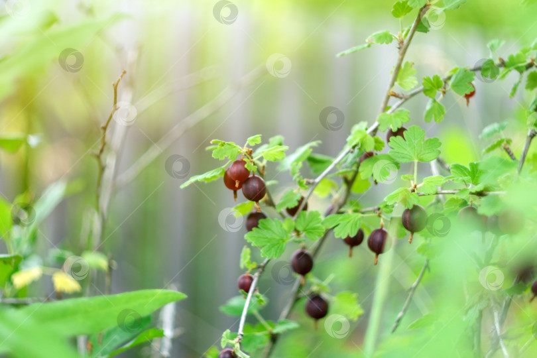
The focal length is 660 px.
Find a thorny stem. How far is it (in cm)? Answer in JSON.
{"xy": [410, 296], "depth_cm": 36.6}
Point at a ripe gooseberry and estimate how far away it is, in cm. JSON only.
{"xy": [414, 220], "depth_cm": 33.4}
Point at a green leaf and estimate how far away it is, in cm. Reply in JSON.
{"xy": [98, 309], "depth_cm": 29.1}
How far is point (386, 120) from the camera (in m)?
0.358
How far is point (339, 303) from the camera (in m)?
0.447
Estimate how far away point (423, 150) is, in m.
0.345
